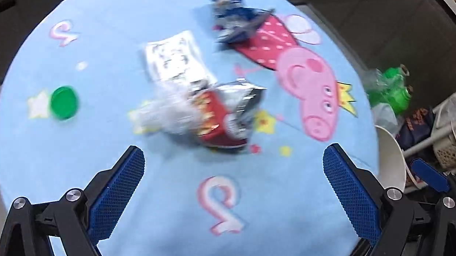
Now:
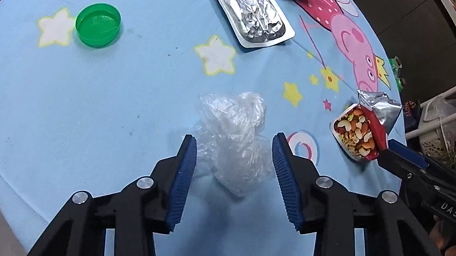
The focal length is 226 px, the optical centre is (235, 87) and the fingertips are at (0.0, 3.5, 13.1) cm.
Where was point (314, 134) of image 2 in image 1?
[236, 177]
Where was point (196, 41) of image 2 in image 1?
[131, 107]
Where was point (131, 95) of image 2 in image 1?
[85, 151]
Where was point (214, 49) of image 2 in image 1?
[144, 112]
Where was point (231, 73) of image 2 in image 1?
[157, 131]
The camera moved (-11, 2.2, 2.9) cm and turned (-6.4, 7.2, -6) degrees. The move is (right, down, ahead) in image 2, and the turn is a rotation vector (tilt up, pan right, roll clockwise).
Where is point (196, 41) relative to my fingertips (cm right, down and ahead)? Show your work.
Same point in image 1: (131, 107)
Lens distortion: too large to triangulate
Estimated depth ≈ 18.2 cm
Right of the camera = (x − centre x) × depth ÷ focal length = (196 − 235) × 18.2 ÷ 226 = -3.1 cm
Down from the camera = (y − centre y) × depth ÷ focal length = (41 − 87) × 18.2 ÷ 226 = -3.7 cm
Offset = (right, down, depth) − fingertips = (-3.1, -3.7, 18.2) − (0.0, 3.5, 13.1) = (-3.1, -7.2, 5.1) cm
Is that point where the fingertips would close? no
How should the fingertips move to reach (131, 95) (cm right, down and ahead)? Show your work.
Same point in image 1: (85, 151)
Lens distortion: too large to triangulate
Estimated depth ≈ 14.0 cm
Right of the camera ≈ -7.0 cm
Down from the camera ≈ 0.5 cm
Offset = (right, down, depth) − fingertips = (-7.0, 0.5, 14.0) − (0.0, 3.5, 13.1) = (-7.0, -3.0, 0.9) cm
Is that point where the fingertips would close? no
